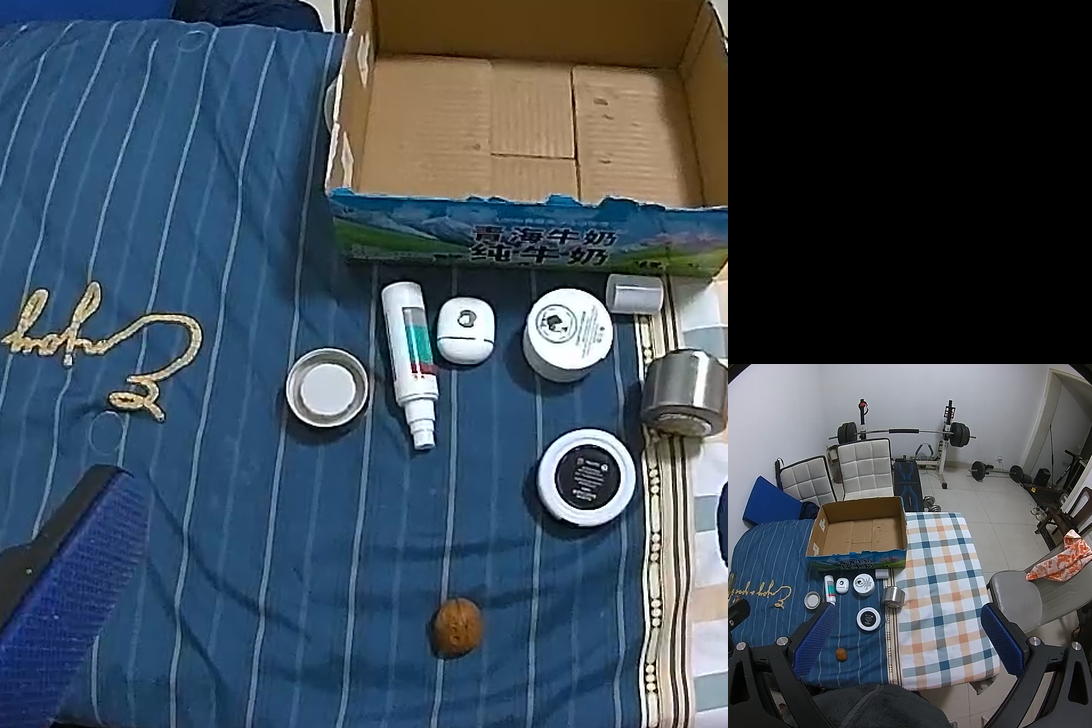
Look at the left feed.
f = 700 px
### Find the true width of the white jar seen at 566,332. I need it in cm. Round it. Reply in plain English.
A grasp on the white jar seen at 566,332 requires a jaw opening of about 7 centimeters.

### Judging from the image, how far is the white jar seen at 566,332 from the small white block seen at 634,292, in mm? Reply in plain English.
The distance of the white jar seen at 566,332 from the small white block seen at 634,292 is about 72 millimeters.

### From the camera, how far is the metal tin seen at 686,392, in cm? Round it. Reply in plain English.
From where the picture was taken, the metal tin seen at 686,392 is about 48 centimeters away.

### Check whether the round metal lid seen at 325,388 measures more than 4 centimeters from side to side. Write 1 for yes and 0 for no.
1

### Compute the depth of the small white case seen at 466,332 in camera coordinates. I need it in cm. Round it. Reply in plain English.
From the lens, the small white case seen at 466,332 is about 54 centimeters away.

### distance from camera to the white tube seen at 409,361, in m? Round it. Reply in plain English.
The range from the camera to the white tube seen at 409,361 is 0.52 meters.

